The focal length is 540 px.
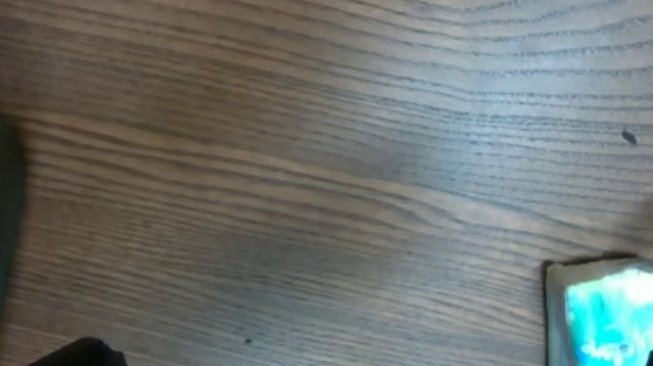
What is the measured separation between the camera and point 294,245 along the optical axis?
0.901 ft

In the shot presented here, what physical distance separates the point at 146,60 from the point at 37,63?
0.172 feet

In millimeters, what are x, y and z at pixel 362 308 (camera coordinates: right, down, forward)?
(19, 65, 277)

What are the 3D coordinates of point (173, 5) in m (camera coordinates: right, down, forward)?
(-0.072, -0.084, 0.261)

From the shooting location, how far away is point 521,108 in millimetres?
256

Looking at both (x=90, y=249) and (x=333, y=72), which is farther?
(x=90, y=249)

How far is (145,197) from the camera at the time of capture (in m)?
0.276

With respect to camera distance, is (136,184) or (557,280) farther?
(136,184)

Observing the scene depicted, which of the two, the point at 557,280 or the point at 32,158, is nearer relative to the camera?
the point at 557,280

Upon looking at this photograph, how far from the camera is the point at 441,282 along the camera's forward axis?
27.2 centimetres

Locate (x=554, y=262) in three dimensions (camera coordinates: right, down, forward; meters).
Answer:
(0.117, 0.041, 0.266)

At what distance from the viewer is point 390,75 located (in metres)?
0.259

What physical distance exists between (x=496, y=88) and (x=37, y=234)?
239 mm

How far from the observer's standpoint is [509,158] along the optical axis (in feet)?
0.854

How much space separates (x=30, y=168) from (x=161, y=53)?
0.087 meters

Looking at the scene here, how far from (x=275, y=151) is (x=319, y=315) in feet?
0.285

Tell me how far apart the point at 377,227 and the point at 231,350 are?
100 millimetres

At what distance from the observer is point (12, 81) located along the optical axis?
0.893 ft

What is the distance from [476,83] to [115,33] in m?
0.174

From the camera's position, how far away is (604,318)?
0.238 m

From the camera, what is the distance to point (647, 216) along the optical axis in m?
0.259
